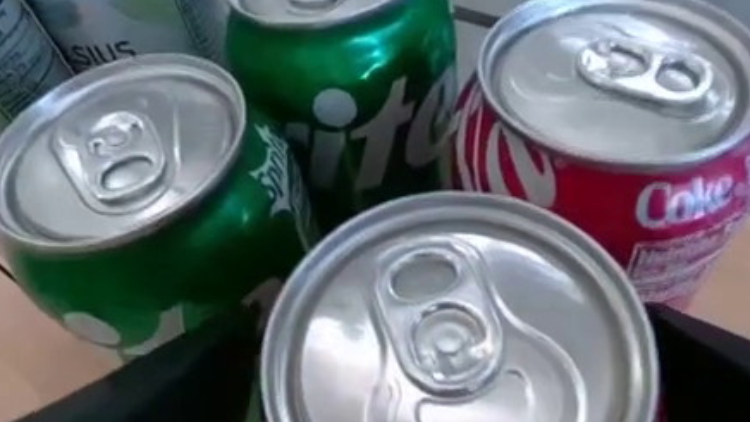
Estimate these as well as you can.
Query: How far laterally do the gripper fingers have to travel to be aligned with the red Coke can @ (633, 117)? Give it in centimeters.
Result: About 3.2 cm right.
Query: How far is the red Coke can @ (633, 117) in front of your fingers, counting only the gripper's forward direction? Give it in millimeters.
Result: Roughly 5 mm.
